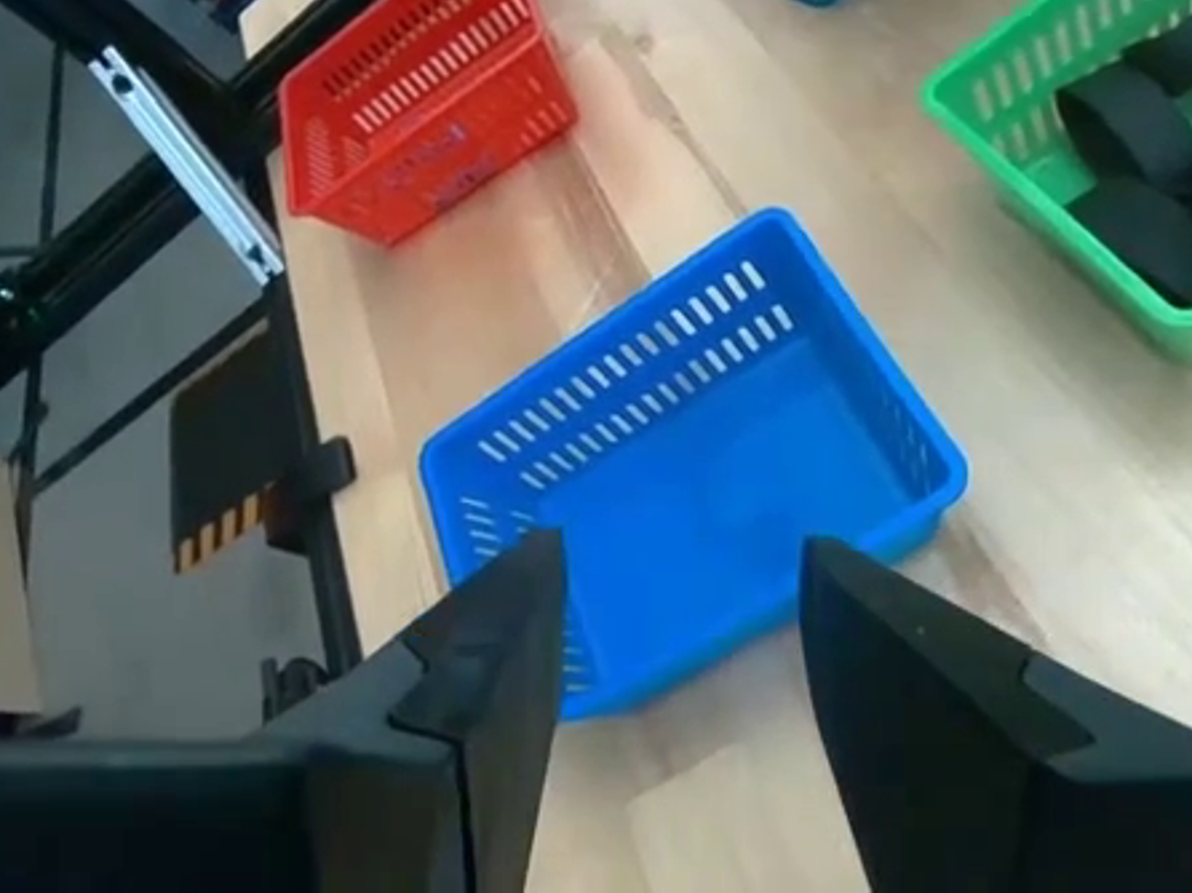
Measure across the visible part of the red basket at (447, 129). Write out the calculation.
Actual size ≈ 16.6 cm
Opposite edges: (286, 185), (538, 15)
Size in pixels = √((538 − 286)² + (185 − 15)²) = 304 px
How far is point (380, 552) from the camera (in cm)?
38.0
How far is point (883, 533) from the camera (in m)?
0.217
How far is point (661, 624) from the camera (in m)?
0.298
